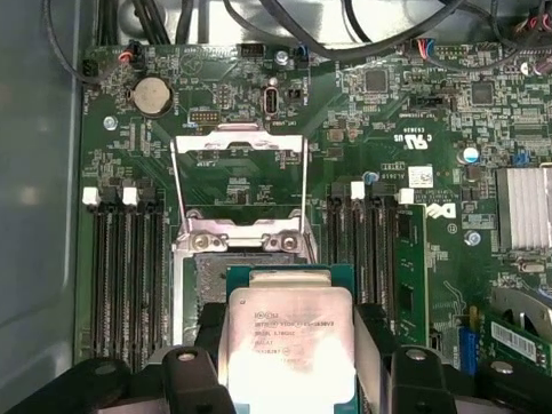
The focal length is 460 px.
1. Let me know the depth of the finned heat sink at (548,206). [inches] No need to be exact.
9 in
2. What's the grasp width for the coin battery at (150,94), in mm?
24 mm
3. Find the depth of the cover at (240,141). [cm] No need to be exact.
25 cm
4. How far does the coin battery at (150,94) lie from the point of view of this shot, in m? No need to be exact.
0.24 m
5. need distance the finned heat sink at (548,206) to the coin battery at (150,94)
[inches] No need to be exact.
8 in
